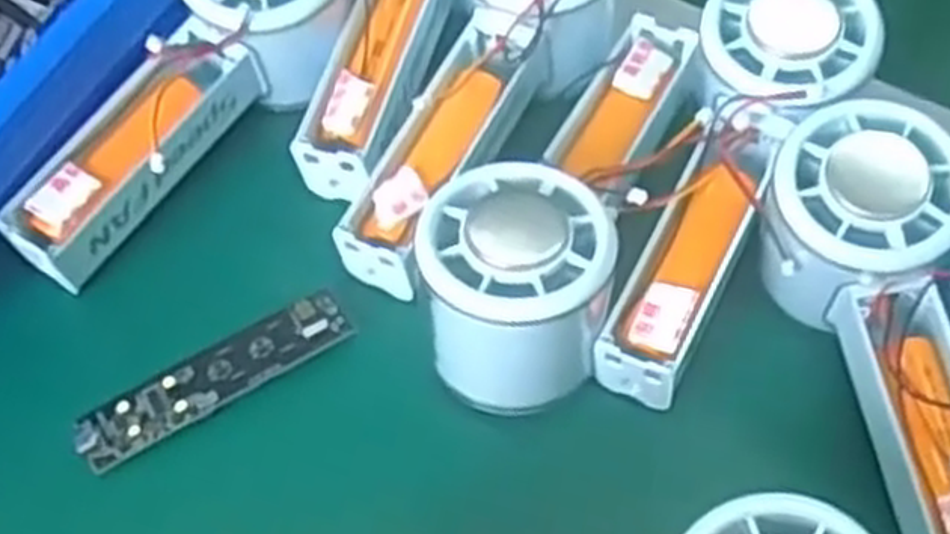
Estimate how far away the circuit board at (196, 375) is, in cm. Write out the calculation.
Edge pixels: (77, 452), (343, 310)
Real size ≈ 9.7 cm
Apparent size = √((343 - 77)² + (452 - 310)²) = 302 px
Focal length ≈ 1150 px
Distance from the camera = focal length × real size / apparent size = 1150 × 9.7 / 302 = 36.9 cm
